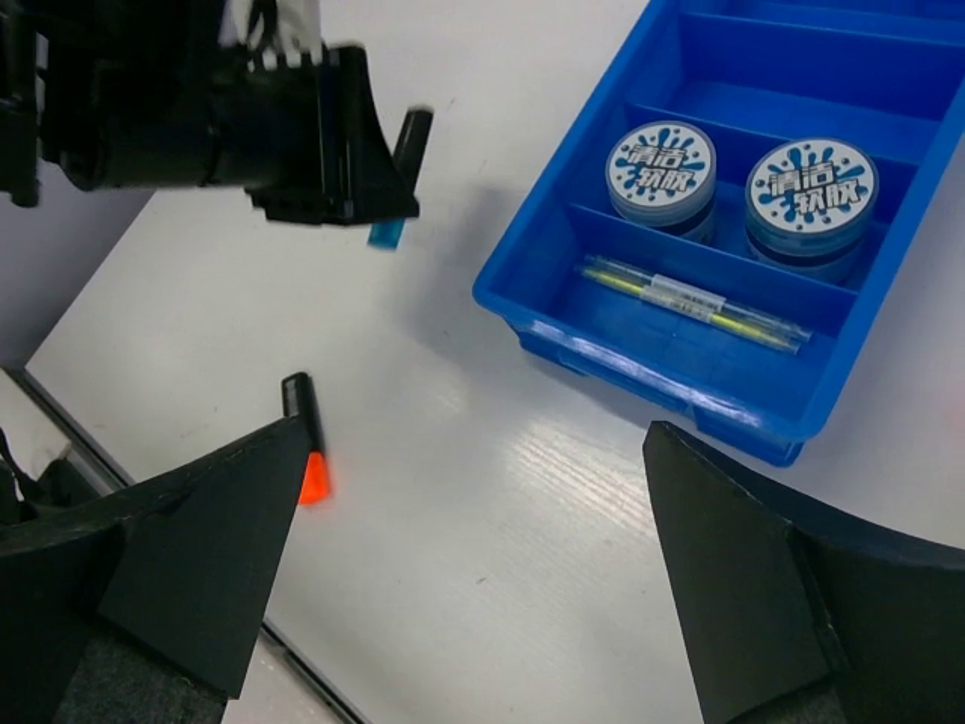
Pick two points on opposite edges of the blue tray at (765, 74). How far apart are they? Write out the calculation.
Actual size ≈ 19.7 cm
Opposite edges: (589, 101), (906, 251)
Size in the image = √((906 − 589)² + (251 − 101)²) = 351 px
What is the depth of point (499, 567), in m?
0.367
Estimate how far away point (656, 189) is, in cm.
34.2
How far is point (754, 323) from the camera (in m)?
0.357
